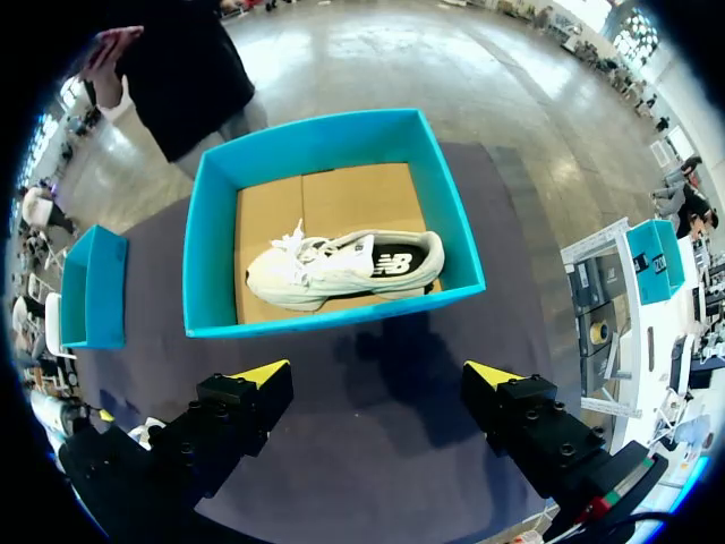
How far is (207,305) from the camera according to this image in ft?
0.91

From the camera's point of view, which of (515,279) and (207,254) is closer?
(207,254)

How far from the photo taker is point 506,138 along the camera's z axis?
149.4 centimetres

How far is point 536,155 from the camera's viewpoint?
4.863 feet

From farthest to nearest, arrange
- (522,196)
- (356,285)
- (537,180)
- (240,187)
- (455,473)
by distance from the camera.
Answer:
1. (537,180)
2. (522,196)
3. (240,187)
4. (455,473)
5. (356,285)

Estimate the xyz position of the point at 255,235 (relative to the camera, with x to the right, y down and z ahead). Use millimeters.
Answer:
(-225, -80, 391)

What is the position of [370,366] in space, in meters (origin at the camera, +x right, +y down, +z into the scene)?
(-0.012, 0.139, 0.360)

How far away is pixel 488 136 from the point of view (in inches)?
58.26

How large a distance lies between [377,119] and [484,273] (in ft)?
1.05

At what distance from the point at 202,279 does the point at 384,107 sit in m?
1.82

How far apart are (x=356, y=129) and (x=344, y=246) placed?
8.03 inches

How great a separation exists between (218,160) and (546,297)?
673mm

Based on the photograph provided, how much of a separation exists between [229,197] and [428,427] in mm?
551

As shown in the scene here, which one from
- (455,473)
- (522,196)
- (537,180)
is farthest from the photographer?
(537,180)

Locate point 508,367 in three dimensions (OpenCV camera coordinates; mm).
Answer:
(235, 162, 367)

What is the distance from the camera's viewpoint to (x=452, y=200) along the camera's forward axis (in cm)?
28.0

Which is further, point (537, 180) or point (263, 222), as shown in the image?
point (537, 180)

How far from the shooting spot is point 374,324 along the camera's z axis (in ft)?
1.23

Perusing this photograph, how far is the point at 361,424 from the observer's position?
338 mm

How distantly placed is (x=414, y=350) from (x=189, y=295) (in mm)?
341

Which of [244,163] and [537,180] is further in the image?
[537,180]

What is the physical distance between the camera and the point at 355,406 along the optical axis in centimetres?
34.5

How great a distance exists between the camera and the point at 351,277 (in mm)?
272
